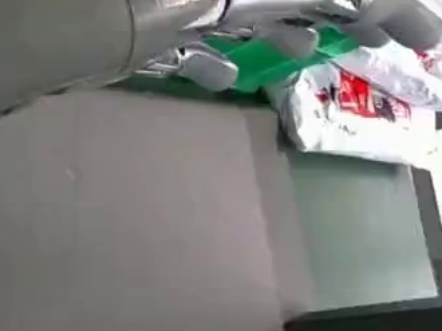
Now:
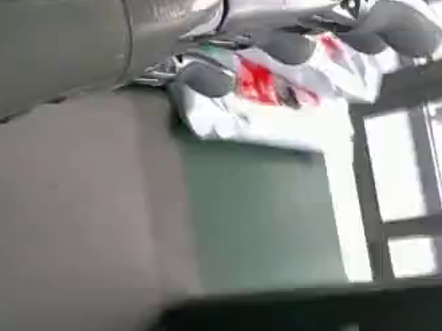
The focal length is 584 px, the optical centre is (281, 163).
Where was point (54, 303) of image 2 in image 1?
[191, 317]
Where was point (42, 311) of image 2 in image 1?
[181, 325]
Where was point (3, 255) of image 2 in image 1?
[147, 269]
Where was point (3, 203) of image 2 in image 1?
[144, 217]
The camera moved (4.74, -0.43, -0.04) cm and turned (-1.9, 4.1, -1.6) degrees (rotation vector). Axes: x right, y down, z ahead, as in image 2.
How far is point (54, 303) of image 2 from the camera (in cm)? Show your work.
Same point in image 1: (191, 317)
Lens distortion: small
Corrected for the turn = (191, 317) rotated by (1.9, -4.1, 1.6) degrees = (145, 295)
Parallax in x = 145 - 54 = 91 px
Pixels from centre = 145 - 281 = -136 px
Depth = (focal length * move right - pixels from centre * move ahead) / parallax = (584 * 4.74 - (-136) * (-0.04)) / 91 = (2768.16 - 5.44) / 91 = 2762.72 / 91 = 30.4 cm
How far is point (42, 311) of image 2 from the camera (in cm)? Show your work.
Same point in image 1: (181, 325)
Lens distortion: small
Corrected for the turn = (181, 325) rotated by (1.9, -4.1, 1.6) degrees = (134, 303)
Parallax in x = 134 - 42 = 92 px
Pixels from centre = 134 - 281 = -147 px
Depth = (focal length * move right - pixels from centre * move ahead) / parallax = (584 * 4.74 - (-147) * (-0.04)) / 92 = (2768.16 - 5.88) / 92 = 2762.28 / 92 = 30.0 cm
